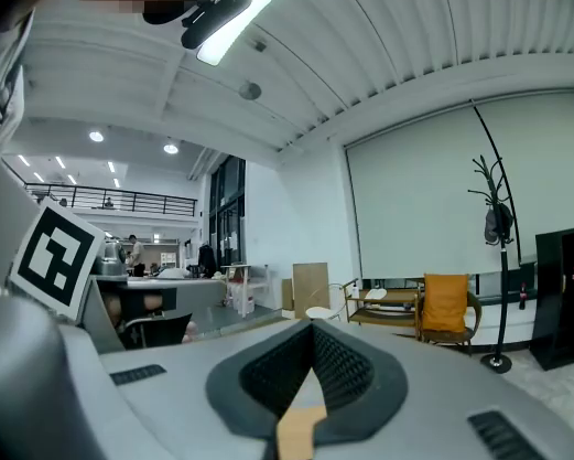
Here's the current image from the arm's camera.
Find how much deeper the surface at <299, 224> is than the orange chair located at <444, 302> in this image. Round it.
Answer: Approx. 1.6 metres.
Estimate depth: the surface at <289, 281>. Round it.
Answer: Approx. 2.5 metres.
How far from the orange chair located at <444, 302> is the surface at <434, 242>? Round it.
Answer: Approx. 0.6 metres.
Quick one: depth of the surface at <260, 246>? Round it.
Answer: Approx. 3.2 metres.
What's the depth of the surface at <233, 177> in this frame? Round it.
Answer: Approx. 5.2 metres.
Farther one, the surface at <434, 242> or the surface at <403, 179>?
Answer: The surface at <403, 179>.
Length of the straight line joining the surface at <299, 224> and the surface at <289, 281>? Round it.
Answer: Approx. 0.9 metres.
